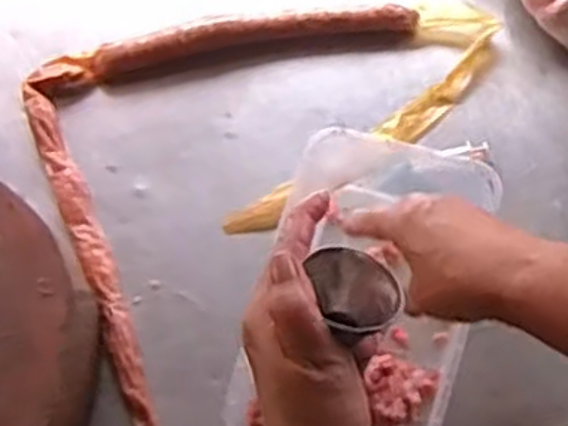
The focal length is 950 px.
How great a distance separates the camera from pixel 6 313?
2.333 feet

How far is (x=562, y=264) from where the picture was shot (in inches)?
18.69

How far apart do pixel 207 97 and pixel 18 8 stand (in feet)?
0.69

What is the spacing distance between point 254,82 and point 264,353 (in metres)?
0.40

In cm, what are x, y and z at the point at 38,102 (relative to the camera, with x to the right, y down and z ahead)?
(-20.6, -9.5, 82.6)

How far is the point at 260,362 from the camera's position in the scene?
0.47 meters

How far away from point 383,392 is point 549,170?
244mm

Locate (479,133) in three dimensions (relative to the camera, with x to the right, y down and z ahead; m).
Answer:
(0.169, -0.069, 0.811)

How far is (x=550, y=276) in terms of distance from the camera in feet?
1.54

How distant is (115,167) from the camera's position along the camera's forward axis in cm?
82.2

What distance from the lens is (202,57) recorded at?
0.83 meters

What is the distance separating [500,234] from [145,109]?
1.343 ft

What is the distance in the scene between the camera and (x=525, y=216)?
793 millimetres

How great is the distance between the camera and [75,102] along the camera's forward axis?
830mm

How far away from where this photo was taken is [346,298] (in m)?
0.49

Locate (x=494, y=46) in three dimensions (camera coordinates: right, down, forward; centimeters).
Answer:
(18.6, -14.8, 82.4)

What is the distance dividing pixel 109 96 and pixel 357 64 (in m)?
0.21
